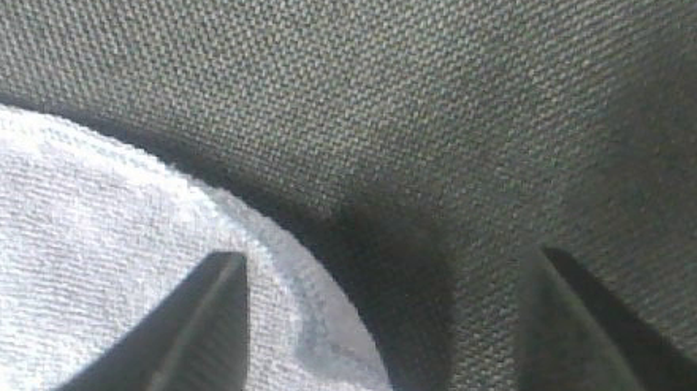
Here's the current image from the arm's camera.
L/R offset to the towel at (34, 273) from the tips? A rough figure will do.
Approximately 7 cm to the left.

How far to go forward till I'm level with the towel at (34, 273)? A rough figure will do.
Around 5 cm to go.

